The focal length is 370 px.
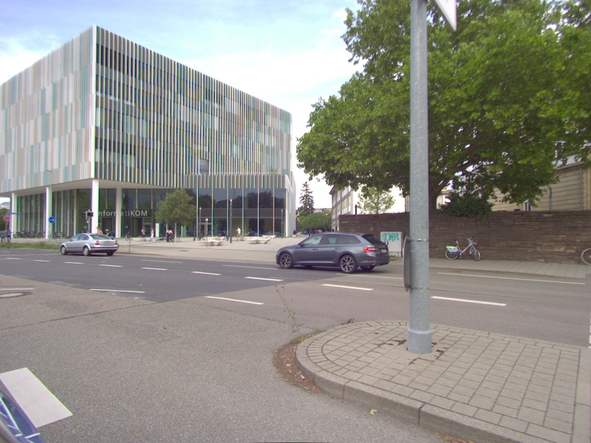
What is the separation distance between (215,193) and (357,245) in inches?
1965

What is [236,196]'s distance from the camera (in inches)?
2364

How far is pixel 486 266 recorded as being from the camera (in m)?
15.6

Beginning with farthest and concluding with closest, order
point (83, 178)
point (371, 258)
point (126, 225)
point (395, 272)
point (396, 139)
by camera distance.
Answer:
point (126, 225) > point (83, 178) > point (396, 139) > point (395, 272) > point (371, 258)

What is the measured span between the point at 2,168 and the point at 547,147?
272ft

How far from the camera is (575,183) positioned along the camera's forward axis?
27.0 m

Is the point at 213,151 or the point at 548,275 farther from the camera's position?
the point at 213,151

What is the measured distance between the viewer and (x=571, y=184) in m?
27.4

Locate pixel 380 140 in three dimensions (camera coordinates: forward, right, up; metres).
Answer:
(14.92, 3.44, 3.18)

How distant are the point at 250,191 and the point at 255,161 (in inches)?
653

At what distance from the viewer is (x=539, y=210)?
3115 centimetres

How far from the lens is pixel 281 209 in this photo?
59820mm

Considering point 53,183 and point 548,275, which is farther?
point 53,183

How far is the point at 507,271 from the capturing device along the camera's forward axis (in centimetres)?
1400

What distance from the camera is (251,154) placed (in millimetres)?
73717

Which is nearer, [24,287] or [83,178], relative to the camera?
[24,287]

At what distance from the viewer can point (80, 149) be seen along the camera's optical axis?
50211mm

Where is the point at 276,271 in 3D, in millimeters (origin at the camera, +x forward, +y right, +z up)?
(14465, -730, -1912)

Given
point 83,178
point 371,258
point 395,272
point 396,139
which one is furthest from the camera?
point 83,178

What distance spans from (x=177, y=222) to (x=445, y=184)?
1124 inches

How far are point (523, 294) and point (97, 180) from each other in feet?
170

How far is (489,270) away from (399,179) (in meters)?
8.97

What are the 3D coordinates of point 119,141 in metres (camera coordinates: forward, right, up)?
(51.48, -24.54, 10.90)
